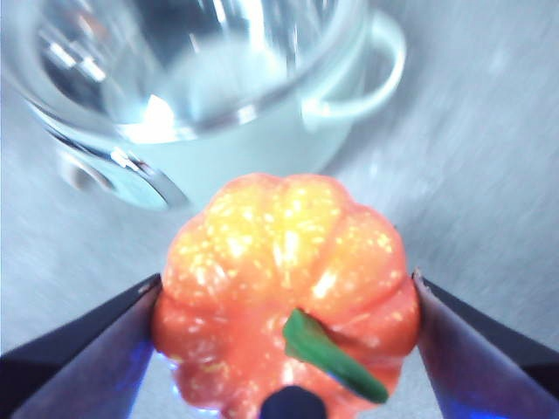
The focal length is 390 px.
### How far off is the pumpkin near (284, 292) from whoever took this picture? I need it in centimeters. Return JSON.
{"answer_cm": 10.3}

